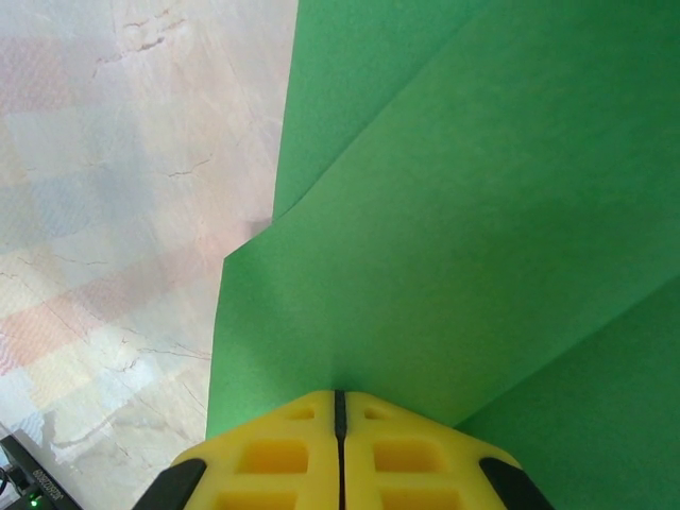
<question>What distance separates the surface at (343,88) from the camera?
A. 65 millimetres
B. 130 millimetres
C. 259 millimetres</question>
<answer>A</answer>
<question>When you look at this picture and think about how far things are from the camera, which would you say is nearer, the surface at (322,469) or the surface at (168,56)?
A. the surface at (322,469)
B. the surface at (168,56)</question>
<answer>A</answer>
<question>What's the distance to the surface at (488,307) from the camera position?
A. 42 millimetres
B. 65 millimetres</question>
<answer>B</answer>
